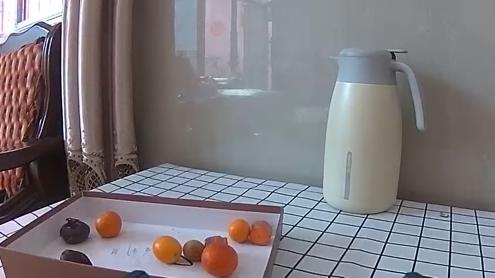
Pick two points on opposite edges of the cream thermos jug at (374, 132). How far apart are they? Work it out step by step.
Actual span ≈ 26.8 cm
Edge pixels: (366, 213), (383, 50)
Apparent span = sqrt((383 - 366)^2 + (213 - 50)^2) = 164 px
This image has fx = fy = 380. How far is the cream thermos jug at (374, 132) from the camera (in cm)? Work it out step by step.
Depth = focal length * actual span / apparent span = 380 * 26.8 / 164 = 62.1 cm
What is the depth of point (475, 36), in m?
0.59
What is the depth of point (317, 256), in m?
0.49
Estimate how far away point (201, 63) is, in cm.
84.5
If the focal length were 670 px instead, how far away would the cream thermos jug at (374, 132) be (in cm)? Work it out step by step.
Depth = focal length * actual span / apparent span = 670 * 26.8 / 164 = 109.5 cm
